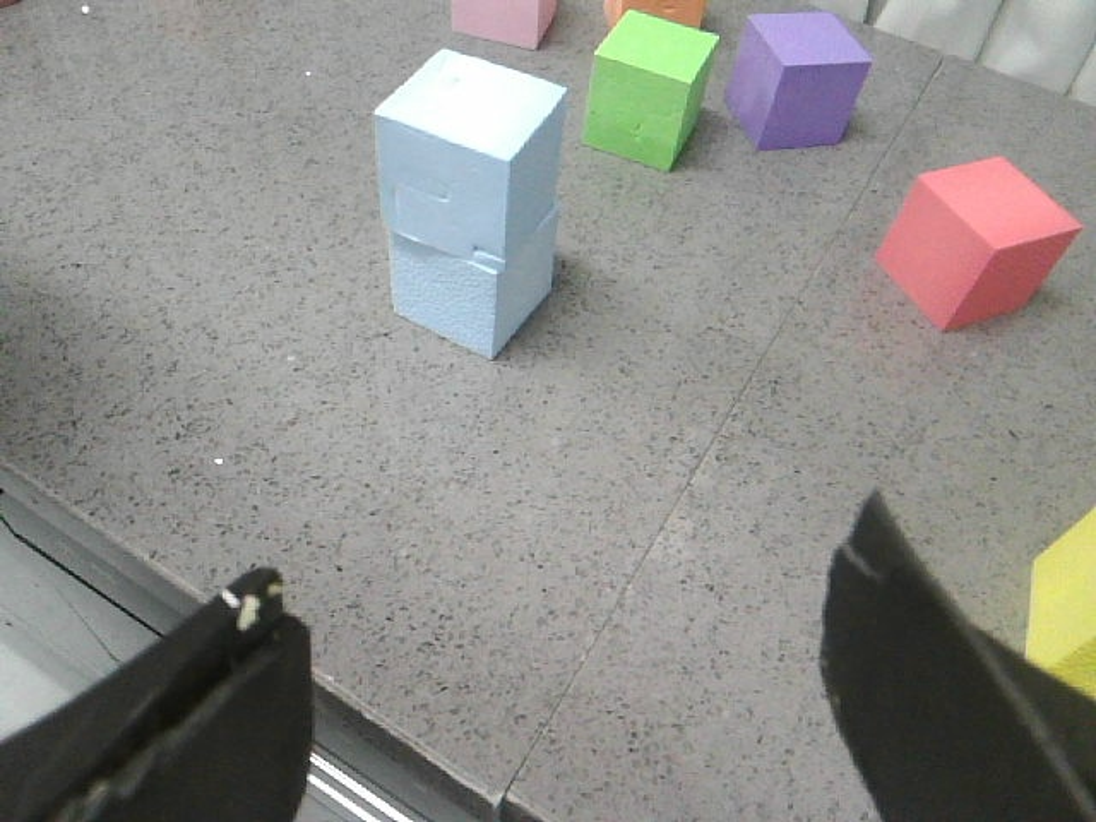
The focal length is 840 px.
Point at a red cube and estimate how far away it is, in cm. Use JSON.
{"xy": [976, 238], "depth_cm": 42.5}
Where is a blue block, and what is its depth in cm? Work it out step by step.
Pixel: (470, 132)
Edges: (439, 251), (491, 63)
Span in the image = sqrt((491 - 439)**2 + (251 - 63)**2) = 195 px
Actual span ~ 8.3 cm
Distance = focal length * actual span / span in the image = 840 * 8.3 / 195 = 35.8 cm
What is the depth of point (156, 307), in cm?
41.8
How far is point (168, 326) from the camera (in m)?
0.41
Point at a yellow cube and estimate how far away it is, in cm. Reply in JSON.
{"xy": [1064, 572], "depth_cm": 34.1}
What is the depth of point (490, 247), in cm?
36.4
